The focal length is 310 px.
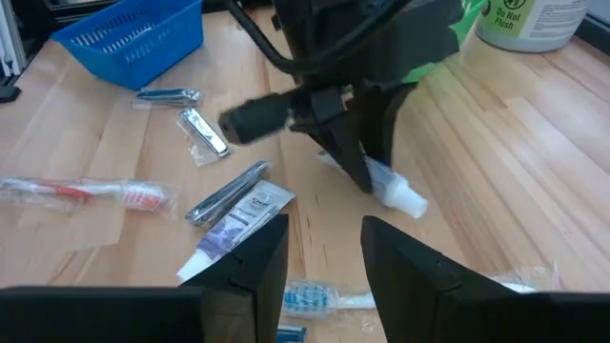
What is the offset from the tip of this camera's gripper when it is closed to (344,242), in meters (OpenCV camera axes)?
(0.020, 0.032, 0.117)

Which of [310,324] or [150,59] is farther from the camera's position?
[150,59]

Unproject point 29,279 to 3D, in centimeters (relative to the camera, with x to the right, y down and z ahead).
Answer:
(-20.0, 7.8, 22.5)

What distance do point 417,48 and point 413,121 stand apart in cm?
15.5

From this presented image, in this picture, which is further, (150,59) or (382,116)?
(150,59)

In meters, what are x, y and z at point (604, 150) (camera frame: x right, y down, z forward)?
(0.259, -0.020, 0.263)

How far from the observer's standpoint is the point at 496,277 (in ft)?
0.66

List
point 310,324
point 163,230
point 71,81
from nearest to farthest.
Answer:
point 310,324 → point 163,230 → point 71,81

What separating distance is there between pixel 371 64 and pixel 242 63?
268 millimetres

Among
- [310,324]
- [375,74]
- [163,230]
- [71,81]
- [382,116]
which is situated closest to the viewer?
[375,74]

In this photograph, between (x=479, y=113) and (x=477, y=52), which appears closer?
(x=479, y=113)

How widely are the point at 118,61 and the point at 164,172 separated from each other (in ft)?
0.51

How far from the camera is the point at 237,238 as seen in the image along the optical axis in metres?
0.22

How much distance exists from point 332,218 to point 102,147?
245mm

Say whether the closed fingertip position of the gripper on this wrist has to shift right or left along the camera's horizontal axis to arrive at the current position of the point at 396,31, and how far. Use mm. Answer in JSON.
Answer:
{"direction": "right", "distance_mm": 35}

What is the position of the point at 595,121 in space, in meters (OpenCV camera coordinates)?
(0.273, -0.048, 0.285)

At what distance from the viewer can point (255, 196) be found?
0.824ft

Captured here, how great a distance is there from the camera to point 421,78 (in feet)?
1.14

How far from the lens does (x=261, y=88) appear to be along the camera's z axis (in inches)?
14.10

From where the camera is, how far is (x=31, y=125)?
1.134 ft

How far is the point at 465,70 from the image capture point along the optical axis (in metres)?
0.35

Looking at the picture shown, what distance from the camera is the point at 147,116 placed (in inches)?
13.34

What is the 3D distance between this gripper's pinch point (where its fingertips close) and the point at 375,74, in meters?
0.10

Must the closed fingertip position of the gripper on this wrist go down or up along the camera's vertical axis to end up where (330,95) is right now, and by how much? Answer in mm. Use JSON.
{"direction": "up", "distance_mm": 68}

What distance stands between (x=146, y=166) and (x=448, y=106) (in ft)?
0.99

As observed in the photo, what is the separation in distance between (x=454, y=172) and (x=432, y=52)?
13.0 centimetres

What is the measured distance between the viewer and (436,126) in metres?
0.30
